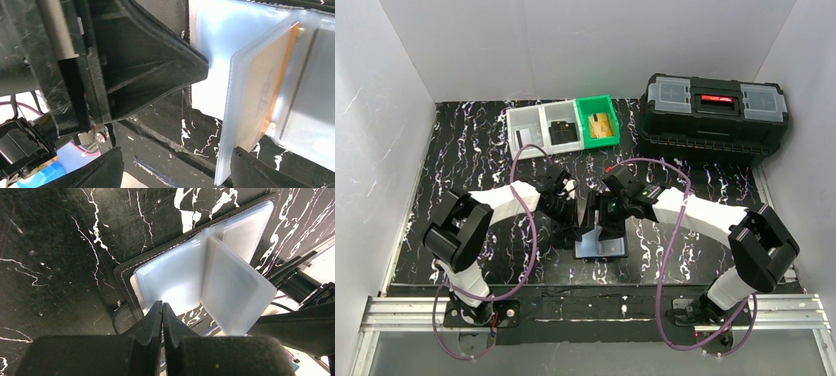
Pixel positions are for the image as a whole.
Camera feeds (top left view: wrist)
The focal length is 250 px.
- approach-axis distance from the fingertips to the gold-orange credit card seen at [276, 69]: 2.9 cm
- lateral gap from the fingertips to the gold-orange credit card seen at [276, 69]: Right by 5.6 cm
